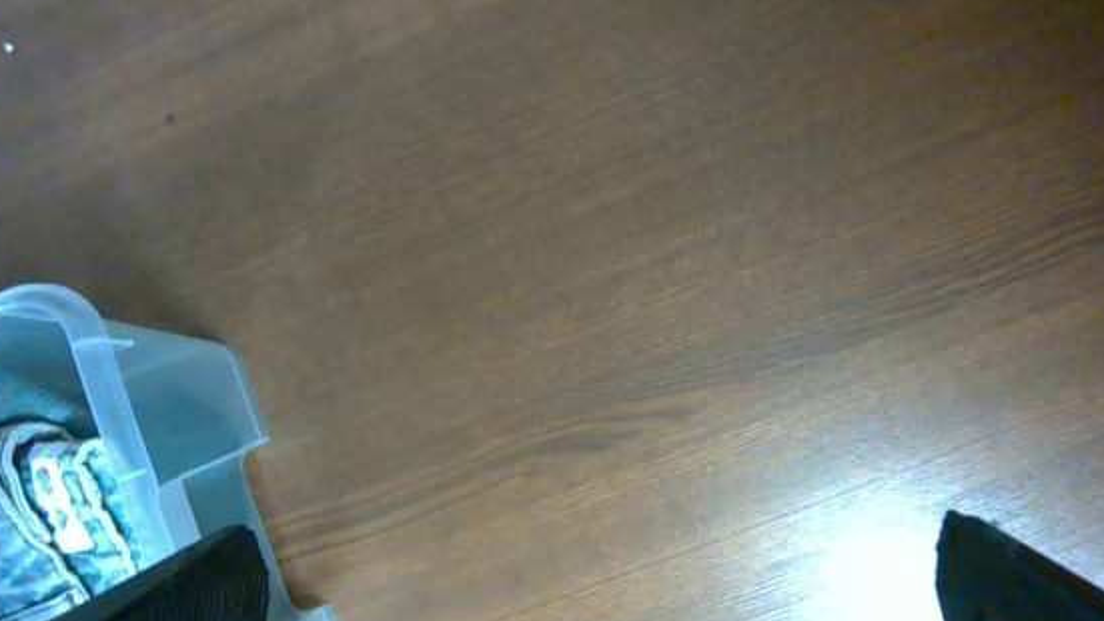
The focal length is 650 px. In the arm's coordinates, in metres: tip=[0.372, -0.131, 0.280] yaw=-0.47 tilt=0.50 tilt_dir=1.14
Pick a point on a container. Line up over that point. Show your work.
Container: pixel (163, 385)
Going straight down, the gripper lands at: (587, 417)
Offset right in the picture: about -0.194 m
Offset up in the picture: about 0.020 m
Picture right, in the arm's axes = (cos(yaw), sin(yaw)) = (cos(-0.47), sin(-0.47)) = (0.892, -0.453)
Picture up, in the arm's axes = (-sin(yaw), cos(yaw)) = (0.453, 0.892)
Move = offset right * picture right + offset up * picture up = -0.194 * (0.892, -0.453) + 0.020 * (0.453, 0.892) = (-0.164, 0.106) m
Target = tip + move = (0.372, -0.131) + (-0.164, 0.106) = (0.208, -0.025) m
Distance to move = sqrt((-0.164)^2 + 0.106^2) = 0.195 m
Lined up before the move (within 0.02 m)? 0.195 >= 0.02, so no
